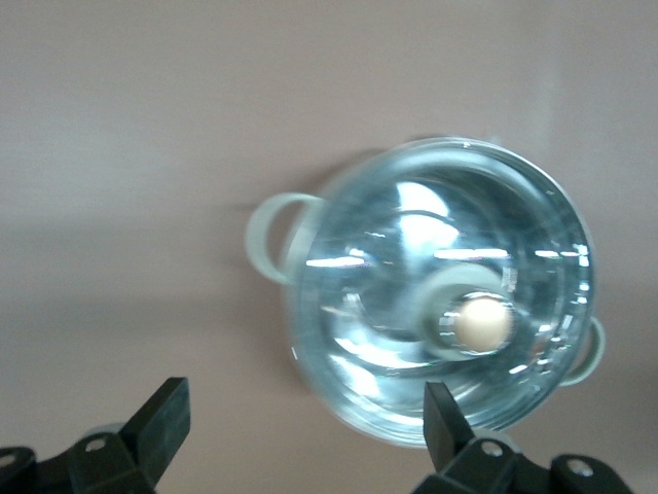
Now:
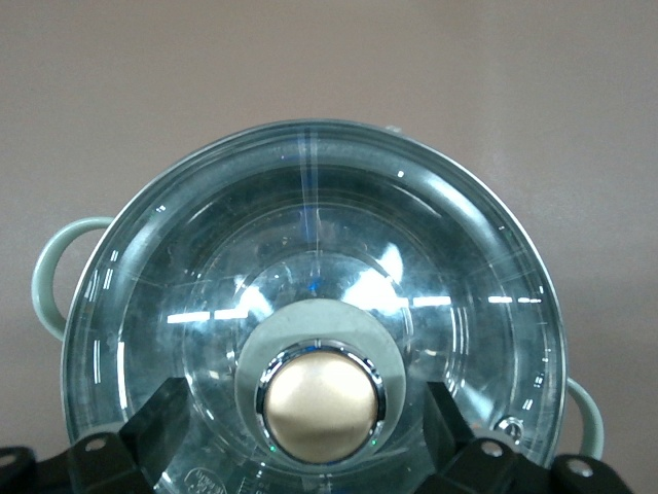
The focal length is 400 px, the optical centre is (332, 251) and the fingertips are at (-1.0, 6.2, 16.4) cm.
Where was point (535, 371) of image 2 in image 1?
[569, 306]
